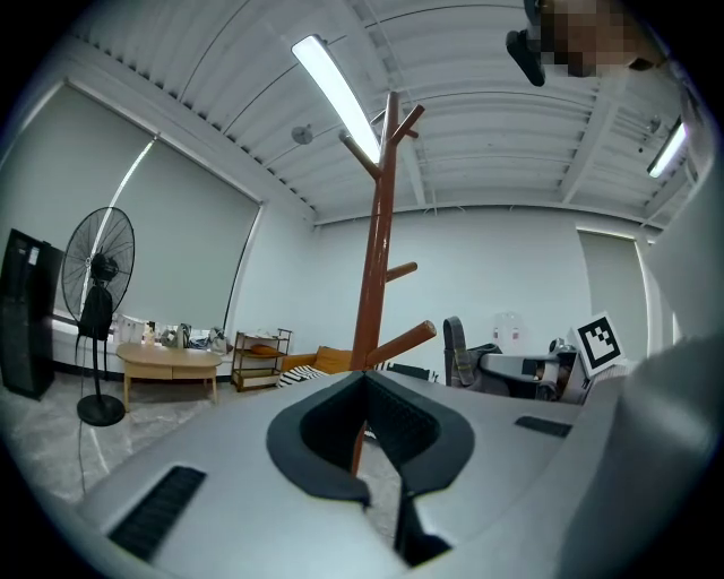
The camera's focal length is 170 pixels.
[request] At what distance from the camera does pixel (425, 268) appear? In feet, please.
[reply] ~7 feet
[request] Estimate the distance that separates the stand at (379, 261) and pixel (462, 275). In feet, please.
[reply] ~6 feet
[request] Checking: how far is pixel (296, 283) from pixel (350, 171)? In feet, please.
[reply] ~6 feet
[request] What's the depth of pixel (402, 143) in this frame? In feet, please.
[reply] ~4 feet
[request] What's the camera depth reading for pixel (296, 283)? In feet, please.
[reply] ~9 feet
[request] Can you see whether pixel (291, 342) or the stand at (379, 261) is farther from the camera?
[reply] Pixel (291, 342)
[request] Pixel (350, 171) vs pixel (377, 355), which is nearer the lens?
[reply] Pixel (377, 355)
